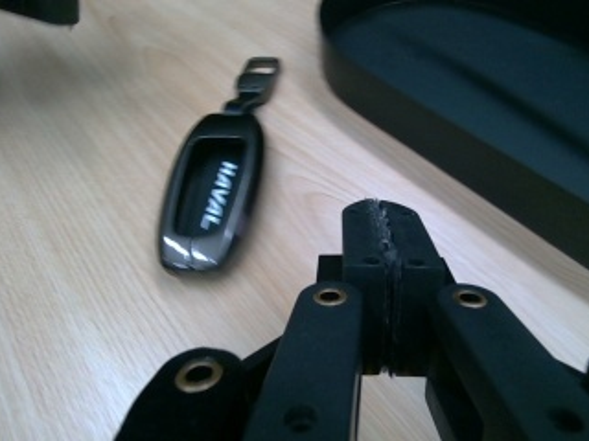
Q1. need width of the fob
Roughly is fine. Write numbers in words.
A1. Thirty-seven millimetres.

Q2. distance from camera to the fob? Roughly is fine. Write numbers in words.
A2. One hundred seventy-four millimetres.

